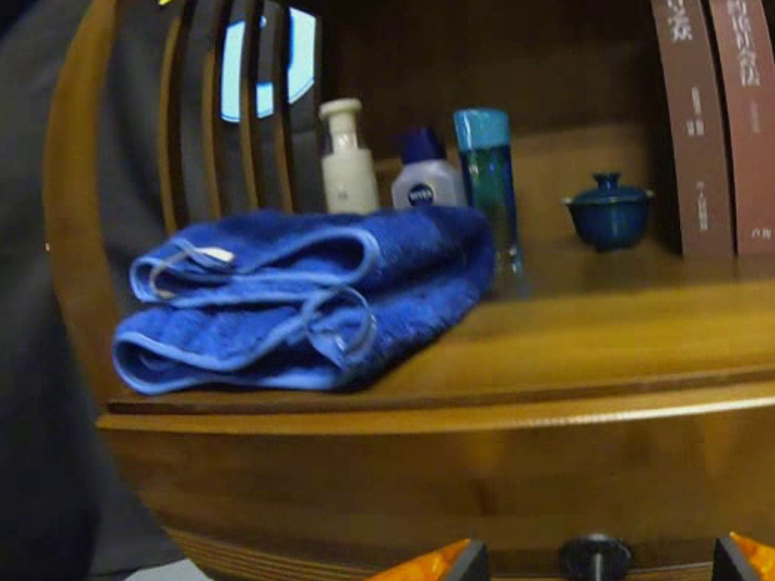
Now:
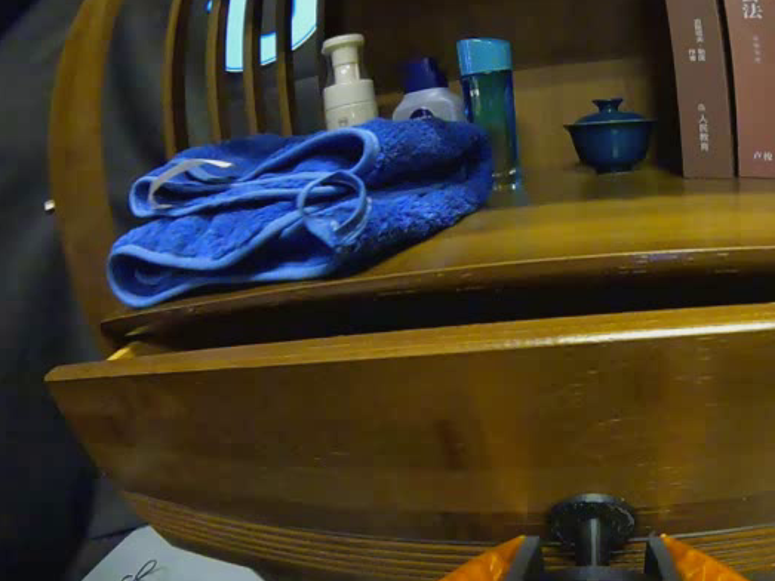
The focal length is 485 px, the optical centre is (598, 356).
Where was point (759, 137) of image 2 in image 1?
[757, 212]
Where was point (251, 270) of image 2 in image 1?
[257, 374]
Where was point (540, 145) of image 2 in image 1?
[539, 215]
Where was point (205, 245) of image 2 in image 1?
[210, 343]
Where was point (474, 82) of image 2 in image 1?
[473, 157]
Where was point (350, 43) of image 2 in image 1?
[347, 110]
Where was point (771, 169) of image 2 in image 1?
[770, 247]
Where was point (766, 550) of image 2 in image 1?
out of view
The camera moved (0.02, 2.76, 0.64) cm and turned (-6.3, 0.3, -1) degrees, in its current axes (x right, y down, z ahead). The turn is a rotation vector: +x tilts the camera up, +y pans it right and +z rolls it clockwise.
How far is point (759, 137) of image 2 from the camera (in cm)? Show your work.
Same point in image 1: (757, 212)
Lens distortion: too large to triangulate
Depth by eye ≈ 28.8 cm
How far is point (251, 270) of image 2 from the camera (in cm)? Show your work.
Same point in image 1: (257, 374)
Lens distortion: too large to triangulate
Depth by eye ≈ 15.5 cm
